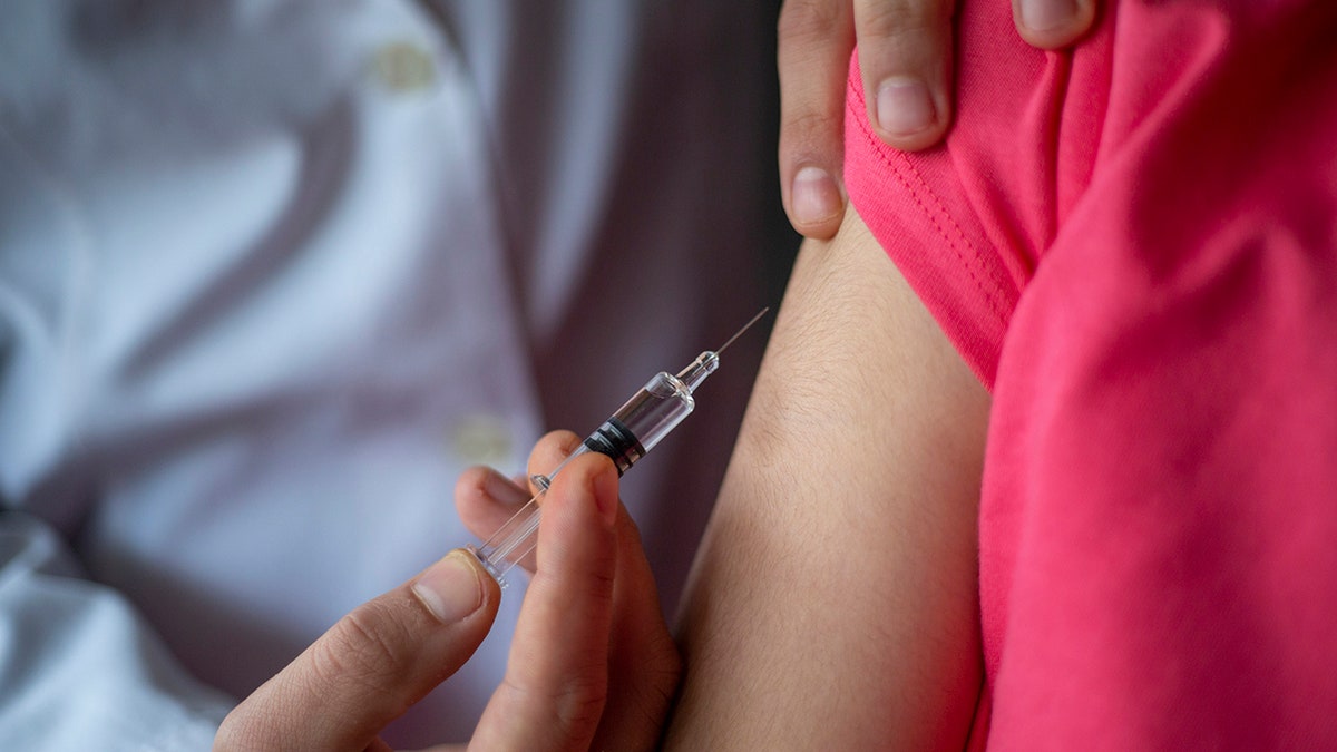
How long is the syringe at [613, 445] in centimetres? 7.6 centimetres.
How much jaw opening does the syringe at [613, 445] require in centimetres? 1.0 centimetres wide.
